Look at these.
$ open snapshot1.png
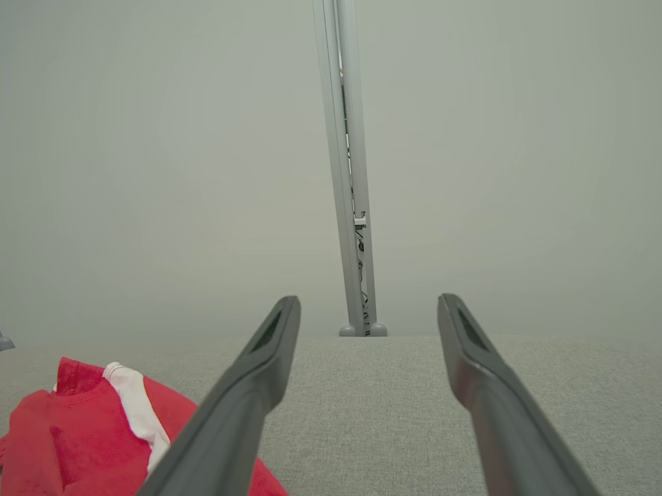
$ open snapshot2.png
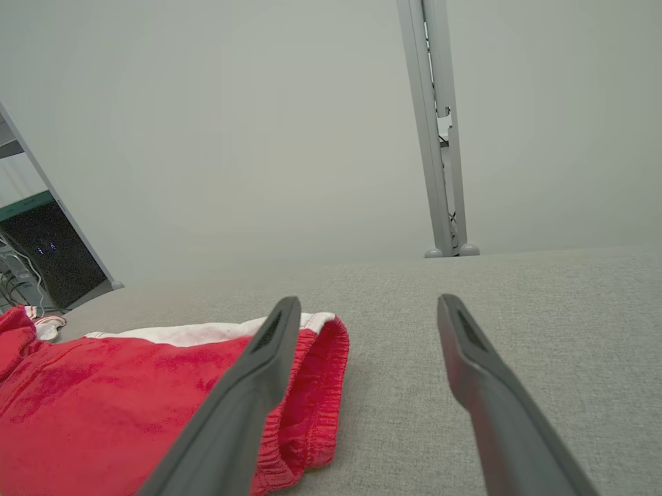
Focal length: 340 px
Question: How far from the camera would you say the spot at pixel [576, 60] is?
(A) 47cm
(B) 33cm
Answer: (A) 47cm

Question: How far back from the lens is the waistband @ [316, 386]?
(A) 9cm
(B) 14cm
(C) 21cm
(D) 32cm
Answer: (C) 21cm

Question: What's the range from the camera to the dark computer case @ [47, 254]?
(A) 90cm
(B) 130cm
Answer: (B) 130cm

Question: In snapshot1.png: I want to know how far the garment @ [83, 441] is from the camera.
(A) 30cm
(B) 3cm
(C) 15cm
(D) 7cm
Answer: (A) 30cm

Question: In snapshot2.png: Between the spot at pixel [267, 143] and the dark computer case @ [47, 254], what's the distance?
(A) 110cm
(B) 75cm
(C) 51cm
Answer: (A) 110cm

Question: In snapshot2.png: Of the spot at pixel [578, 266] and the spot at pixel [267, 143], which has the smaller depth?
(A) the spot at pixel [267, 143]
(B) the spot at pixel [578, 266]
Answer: (B) the spot at pixel [578, 266]

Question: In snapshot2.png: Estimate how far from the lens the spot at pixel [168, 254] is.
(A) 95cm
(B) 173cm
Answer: (A) 95cm

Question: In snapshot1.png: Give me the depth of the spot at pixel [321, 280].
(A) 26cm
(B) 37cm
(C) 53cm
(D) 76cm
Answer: (D) 76cm

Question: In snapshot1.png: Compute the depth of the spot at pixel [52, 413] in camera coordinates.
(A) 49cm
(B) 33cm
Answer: (B) 33cm

